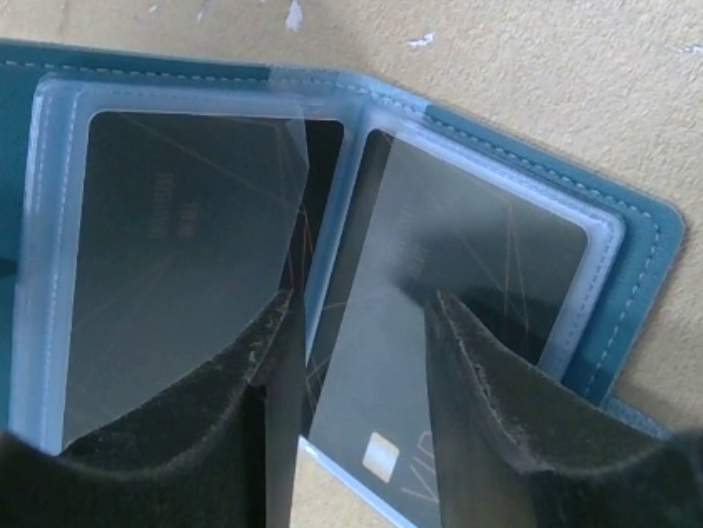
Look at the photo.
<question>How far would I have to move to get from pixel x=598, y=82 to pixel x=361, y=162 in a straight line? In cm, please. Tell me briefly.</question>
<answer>The estimated distance from pixel x=361, y=162 to pixel x=598, y=82 is 5.2 centimetres.</answer>
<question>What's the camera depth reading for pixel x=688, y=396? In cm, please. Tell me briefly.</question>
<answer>Along the camera's viewing axis, pixel x=688, y=396 is 13.8 centimetres out.</answer>
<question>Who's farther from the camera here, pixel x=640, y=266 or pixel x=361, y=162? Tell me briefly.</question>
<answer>Measured from the camera, the farther of pixel x=640, y=266 and pixel x=361, y=162 is pixel x=361, y=162.</answer>
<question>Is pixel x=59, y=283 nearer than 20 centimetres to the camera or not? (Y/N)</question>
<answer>Y.</answer>
